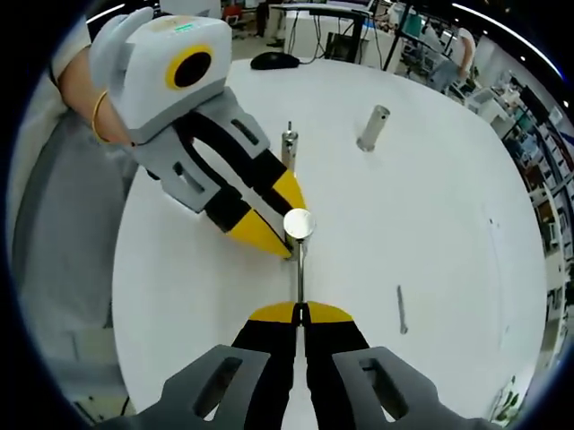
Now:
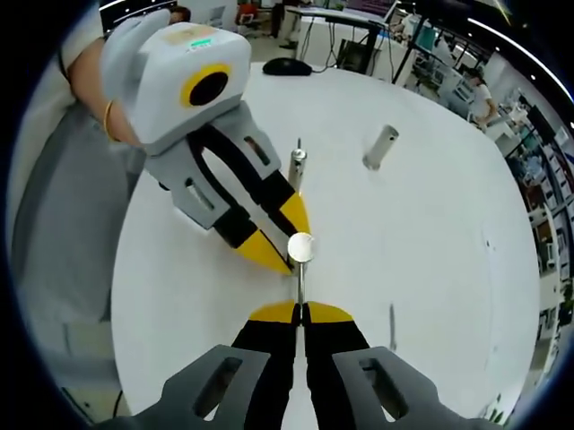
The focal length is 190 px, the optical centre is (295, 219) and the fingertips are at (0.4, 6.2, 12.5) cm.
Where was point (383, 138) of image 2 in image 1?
[375, 118]
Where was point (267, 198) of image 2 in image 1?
[259, 178]
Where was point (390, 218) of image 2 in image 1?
[389, 197]
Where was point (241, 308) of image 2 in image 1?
[244, 305]
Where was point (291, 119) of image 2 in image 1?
[280, 110]
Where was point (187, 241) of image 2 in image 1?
[184, 235]
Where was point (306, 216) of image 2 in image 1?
[301, 194]
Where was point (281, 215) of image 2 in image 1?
[274, 193]
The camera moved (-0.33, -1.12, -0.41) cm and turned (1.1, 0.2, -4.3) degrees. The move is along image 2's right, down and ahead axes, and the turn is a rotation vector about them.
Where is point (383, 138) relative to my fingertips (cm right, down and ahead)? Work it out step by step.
Same point in image 1: (375, 118)
Lens distortion: too large to triangulate
Depth by eye ≈ 19.3 cm
Right of the camera ≈ 10.3 cm
Down from the camera ≈ -9.5 cm
Offset = (right, down, depth) - fingertips = (10.3, -9.5, 19.3) - (0.4, 6.2, 12.5) = (9.9, -15.7, 6.8) cm
Would the fingertips close on that exact spot? no
